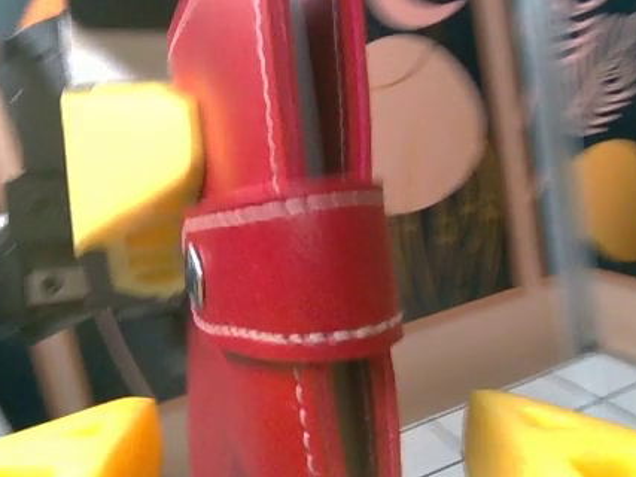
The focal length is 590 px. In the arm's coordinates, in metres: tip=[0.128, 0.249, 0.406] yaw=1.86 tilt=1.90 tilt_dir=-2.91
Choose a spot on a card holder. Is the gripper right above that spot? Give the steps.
Card holder: pixel (283, 292)
Where the gripper would land: (310, 426)
Error right in the picture ≈ 0.001 m
Error up in the picture ≈ -0.016 m, after correcting for the viewing angle (in raw pixels, the point is above the landing spot)
Picture right, in the arm's axes = (cos(yaw), sin(yaw)) = (cos(1.86), sin(1.86)) = (-0.285, 0.958)
Picture up, in the arm's axes = (-sin(yaw), cos(yaw)) = (-0.958, -0.285)
Move = error right · picture right + error up · picture up = 0.001 · (-0.285, 0.958) + (-0.016) · (-0.958, -0.285) = (0.015, 0.006) m
Target = tip + move = (0.128, 0.249) + (0.015, 0.006) = (0.143, 0.255) m
Distance to move = √(0.015² + 0.006²) = 0.016 m
Lined up (within 0.02 m)? 0.016 < 0.02, so yes
